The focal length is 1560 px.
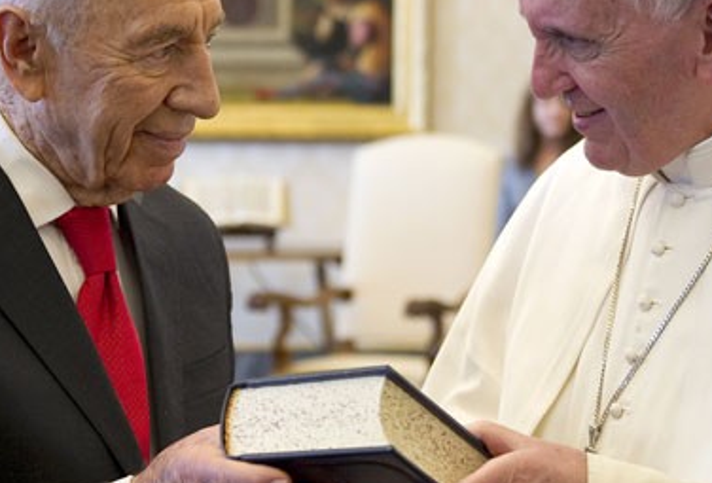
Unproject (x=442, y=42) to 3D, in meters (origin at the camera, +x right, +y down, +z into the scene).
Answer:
(0.53, -1.22, 9.55)

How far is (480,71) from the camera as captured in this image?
9569 mm

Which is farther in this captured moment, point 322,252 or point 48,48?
point 322,252

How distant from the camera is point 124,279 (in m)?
2.19

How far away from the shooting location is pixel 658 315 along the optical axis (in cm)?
214

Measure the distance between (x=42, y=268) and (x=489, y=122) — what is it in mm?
7778

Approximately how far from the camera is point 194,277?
228 cm

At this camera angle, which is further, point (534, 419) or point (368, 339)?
point (368, 339)

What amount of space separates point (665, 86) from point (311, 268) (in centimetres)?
772

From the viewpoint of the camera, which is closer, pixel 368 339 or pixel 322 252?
pixel 368 339

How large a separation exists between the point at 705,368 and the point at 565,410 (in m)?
0.22

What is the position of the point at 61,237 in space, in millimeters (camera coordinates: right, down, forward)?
(-384, -5, 2046)

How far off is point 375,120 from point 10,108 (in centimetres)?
753

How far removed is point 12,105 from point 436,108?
25.2ft

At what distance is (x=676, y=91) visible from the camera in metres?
1.99

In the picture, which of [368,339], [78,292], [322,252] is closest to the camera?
[78,292]

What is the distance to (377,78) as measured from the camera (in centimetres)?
954

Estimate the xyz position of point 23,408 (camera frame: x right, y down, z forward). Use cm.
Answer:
(-40, 20, 187)

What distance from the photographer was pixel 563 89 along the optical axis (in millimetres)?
2021

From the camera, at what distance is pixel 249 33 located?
31.2 feet

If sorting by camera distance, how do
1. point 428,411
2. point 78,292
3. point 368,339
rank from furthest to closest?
point 368,339 > point 78,292 > point 428,411

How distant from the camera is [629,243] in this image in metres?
2.25

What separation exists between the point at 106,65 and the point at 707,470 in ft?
2.98
